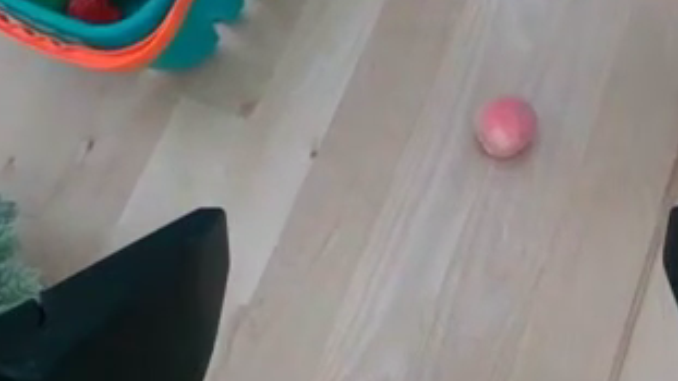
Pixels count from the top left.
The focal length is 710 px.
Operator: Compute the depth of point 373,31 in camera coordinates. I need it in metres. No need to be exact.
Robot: The camera is 0.42 metres from point 373,31.
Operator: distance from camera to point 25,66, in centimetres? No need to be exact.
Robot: 46 centimetres or so.
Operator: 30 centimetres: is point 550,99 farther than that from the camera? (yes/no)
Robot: yes
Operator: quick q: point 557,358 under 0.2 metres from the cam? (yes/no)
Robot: no
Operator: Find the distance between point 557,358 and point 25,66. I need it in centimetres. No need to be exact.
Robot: It comes to 36 centimetres.
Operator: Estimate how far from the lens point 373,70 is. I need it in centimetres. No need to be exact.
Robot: Looks like 41 centimetres.
